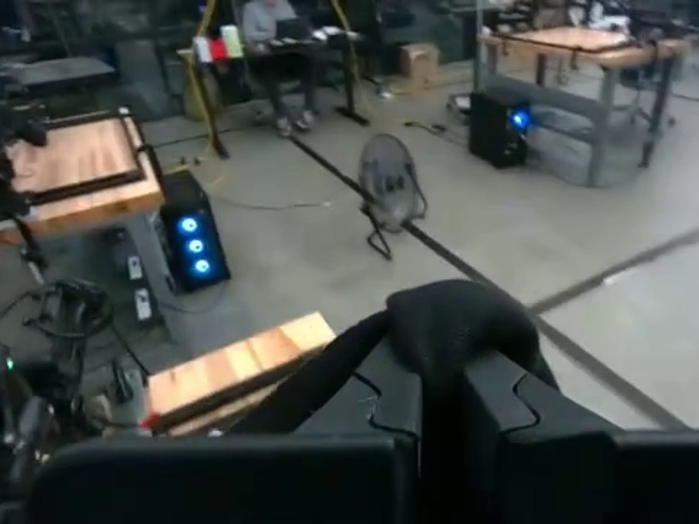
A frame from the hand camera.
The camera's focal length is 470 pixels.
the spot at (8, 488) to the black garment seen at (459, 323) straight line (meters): 0.53
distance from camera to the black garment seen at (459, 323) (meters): 0.09
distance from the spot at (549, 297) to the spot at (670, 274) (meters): 0.68
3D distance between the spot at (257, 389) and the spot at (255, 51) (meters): 3.93
